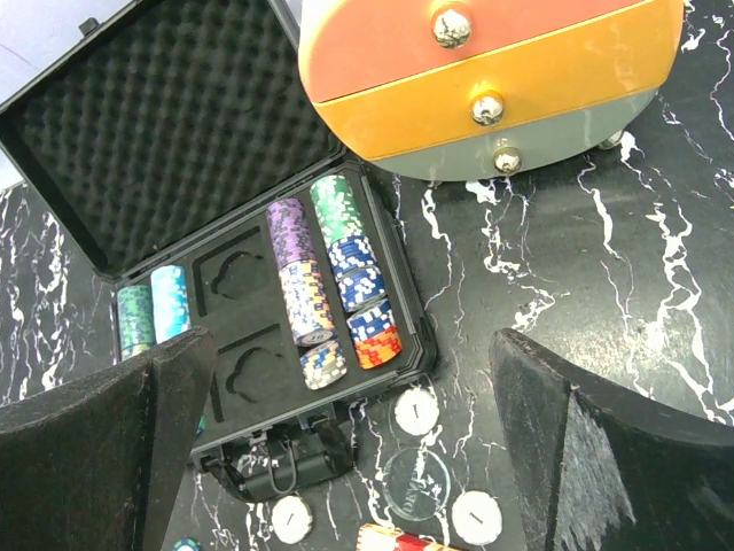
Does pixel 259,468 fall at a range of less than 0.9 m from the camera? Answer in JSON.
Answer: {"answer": true}
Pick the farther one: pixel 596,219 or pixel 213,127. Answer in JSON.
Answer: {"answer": "pixel 213,127"}
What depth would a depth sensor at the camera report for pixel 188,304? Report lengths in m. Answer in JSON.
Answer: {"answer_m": 0.511}
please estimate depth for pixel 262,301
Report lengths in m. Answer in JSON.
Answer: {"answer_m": 0.471}
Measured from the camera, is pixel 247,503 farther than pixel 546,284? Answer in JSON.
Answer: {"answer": true}
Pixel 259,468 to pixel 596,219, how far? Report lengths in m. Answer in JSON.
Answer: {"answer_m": 0.375}
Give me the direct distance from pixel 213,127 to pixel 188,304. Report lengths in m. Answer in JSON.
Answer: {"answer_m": 0.181}
